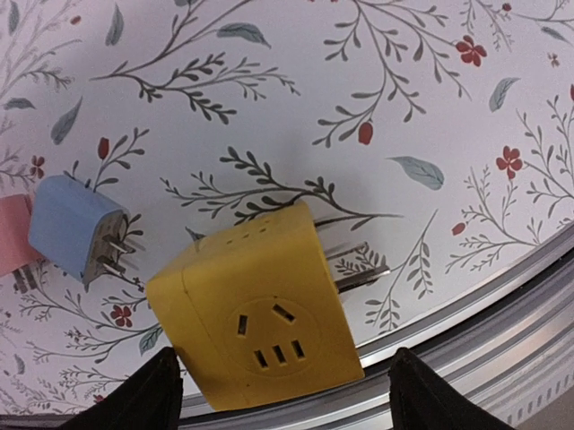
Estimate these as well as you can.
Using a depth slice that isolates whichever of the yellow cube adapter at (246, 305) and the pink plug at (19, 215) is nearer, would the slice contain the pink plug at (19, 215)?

no

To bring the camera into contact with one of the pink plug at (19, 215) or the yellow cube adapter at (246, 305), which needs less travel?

the yellow cube adapter

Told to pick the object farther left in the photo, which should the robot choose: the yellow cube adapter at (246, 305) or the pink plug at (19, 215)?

the pink plug

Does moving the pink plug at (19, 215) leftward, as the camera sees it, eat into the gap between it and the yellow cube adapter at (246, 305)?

no

